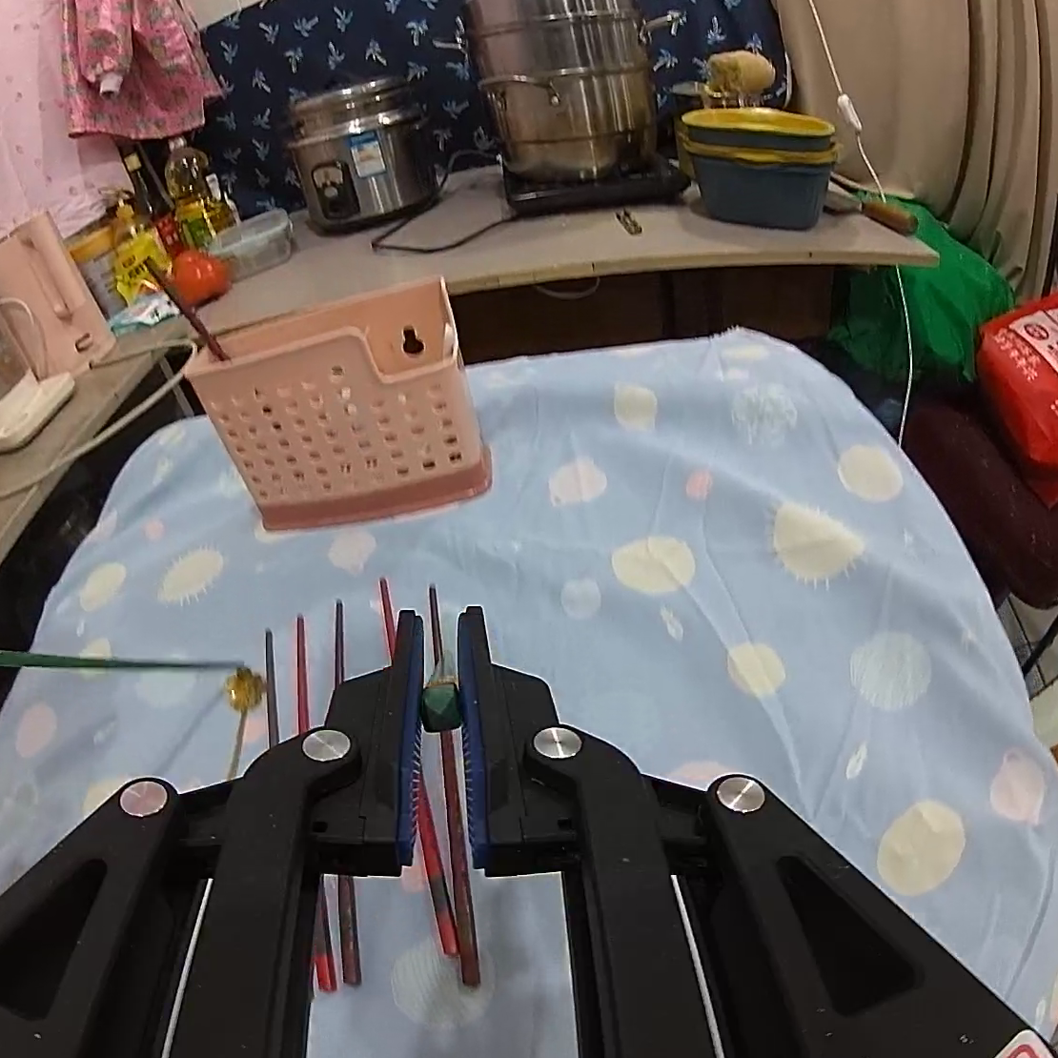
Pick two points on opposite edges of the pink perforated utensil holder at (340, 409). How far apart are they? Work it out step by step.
Physical span ≈ 16.1 cm
Edge pixels: (311, 310), (365, 520)
Span in pixels = sqrt((365 - 311)^2 + (520 - 310)^2) = 217 px
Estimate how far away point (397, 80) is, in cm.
84.6
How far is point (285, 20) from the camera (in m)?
0.92
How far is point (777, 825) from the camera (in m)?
0.05
